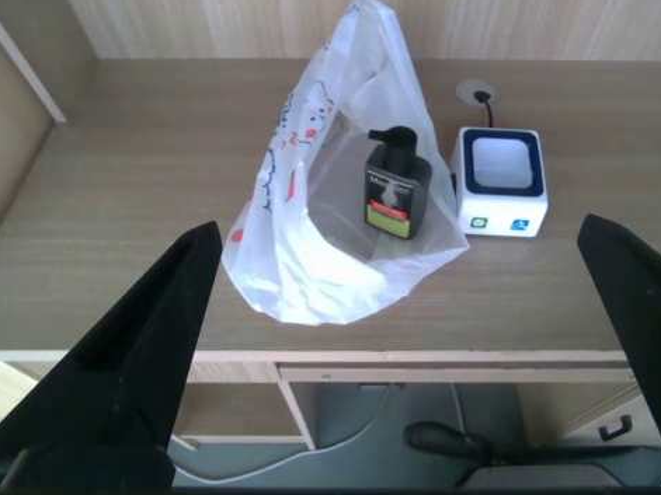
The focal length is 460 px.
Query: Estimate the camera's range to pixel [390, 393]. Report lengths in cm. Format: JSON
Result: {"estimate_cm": 115.2}
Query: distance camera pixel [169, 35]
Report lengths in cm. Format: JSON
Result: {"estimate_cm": 70.1}
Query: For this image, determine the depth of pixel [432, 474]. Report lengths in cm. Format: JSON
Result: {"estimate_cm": 103.2}
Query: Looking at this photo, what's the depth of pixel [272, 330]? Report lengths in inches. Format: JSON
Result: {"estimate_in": 18.6}
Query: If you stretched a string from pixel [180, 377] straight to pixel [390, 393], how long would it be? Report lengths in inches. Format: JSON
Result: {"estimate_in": 43.9}
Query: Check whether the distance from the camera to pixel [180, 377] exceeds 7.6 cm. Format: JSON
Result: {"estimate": true}
